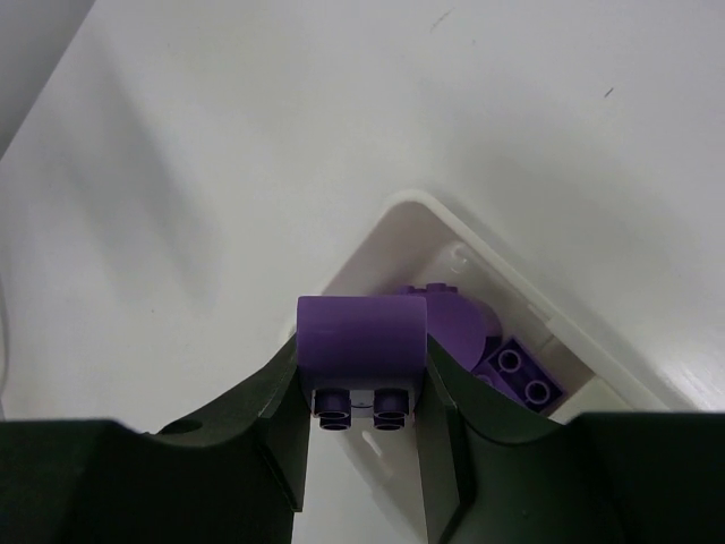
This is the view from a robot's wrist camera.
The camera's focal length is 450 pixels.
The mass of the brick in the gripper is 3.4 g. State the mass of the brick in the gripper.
The brick in the gripper has a mass of 3.4 g.
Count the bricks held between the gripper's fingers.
One brick
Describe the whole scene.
A dark gripper holds a purple toy brick with its studs showing at the lower edge. Behind it, a pale open container with more purple pieces inside sits on a whitish surface that has a few small dark marks.
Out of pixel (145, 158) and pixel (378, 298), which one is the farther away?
Pixel (145, 158).
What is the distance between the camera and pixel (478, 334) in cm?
About 18.5 centimetres.
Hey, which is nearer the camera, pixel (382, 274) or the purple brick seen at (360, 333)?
The purple brick seen at (360, 333).
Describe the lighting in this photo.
Dim and soft
